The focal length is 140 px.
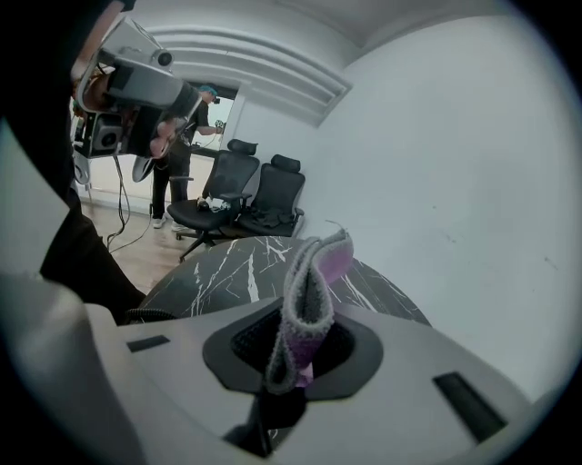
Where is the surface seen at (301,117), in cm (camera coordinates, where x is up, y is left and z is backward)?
(133.9, -8.7, -135.7)

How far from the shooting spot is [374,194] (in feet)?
2.296

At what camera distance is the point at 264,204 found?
1466 millimetres

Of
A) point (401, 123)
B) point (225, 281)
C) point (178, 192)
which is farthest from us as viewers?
point (178, 192)

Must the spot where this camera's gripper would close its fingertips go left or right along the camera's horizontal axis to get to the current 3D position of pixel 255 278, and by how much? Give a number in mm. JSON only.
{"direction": "left", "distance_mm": 88}

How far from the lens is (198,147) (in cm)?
144.2

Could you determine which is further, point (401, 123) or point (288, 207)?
point (288, 207)

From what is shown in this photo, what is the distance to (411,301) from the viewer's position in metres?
0.405

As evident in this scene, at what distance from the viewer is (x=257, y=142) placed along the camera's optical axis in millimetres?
1378

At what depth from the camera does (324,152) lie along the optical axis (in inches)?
49.56

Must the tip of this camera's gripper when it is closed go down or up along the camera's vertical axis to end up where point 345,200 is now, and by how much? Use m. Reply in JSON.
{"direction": "up", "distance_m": 0.265}

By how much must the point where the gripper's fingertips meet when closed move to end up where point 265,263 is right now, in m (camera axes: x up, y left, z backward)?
(-0.041, 0.073, -0.274)

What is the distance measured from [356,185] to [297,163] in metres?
0.893

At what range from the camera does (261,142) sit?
1387 mm

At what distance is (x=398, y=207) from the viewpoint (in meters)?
0.559

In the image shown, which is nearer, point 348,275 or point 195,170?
point 348,275

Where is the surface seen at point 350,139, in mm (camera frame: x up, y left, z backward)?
(721, -444, -924)

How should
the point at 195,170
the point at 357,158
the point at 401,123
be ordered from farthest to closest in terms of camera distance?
the point at 195,170, the point at 357,158, the point at 401,123

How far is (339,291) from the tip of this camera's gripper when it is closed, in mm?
323

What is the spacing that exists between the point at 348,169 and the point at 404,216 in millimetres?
556

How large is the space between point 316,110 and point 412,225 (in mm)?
1692

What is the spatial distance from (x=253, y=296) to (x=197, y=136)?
7.143 feet

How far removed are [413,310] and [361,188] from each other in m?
0.702

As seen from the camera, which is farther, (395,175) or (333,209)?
(333,209)

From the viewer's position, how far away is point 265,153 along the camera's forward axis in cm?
144.9

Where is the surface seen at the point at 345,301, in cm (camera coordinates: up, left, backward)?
(-19.3, -13.8, -33.6)

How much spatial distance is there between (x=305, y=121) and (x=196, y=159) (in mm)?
1454
